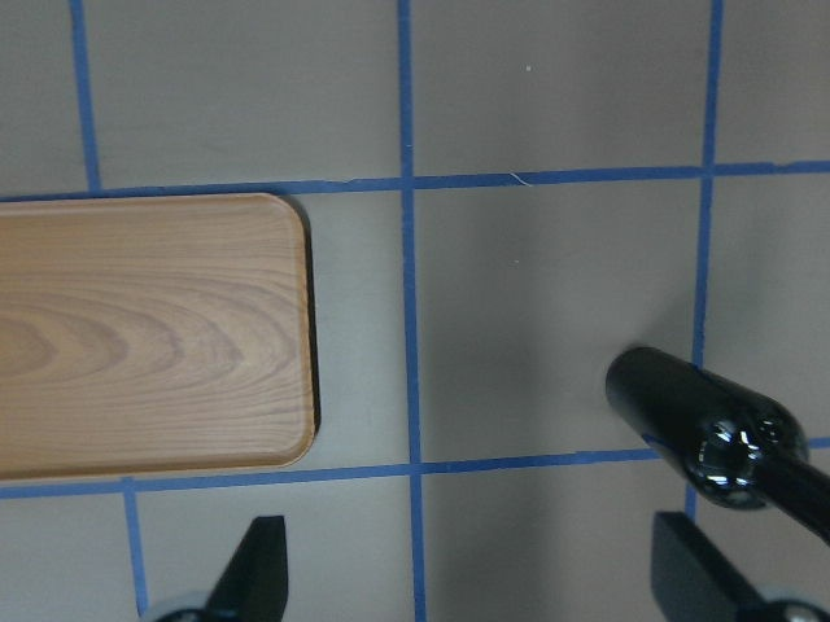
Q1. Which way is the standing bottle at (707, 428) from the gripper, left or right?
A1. The answer is right.

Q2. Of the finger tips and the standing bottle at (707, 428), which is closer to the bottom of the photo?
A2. The finger tips are nearer the bottom of the photo than the standing bottle at (707, 428).

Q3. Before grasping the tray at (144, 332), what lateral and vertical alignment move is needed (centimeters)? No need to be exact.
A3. Move 23 cm to the left and 1 cm up to align with the tray at (144, 332).

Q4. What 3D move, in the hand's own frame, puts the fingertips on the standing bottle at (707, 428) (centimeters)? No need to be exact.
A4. Measured from the fingertips in the gripper frame, the standing bottle at (707, 428) lies 16 cm to the right, 3 cm down and 20 cm forward.

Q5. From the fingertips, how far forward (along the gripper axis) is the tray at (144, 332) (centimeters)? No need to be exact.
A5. It's 33 cm.

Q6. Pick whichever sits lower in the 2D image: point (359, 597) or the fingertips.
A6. In the 2D image, point (359, 597) appears lower than the fingertips.

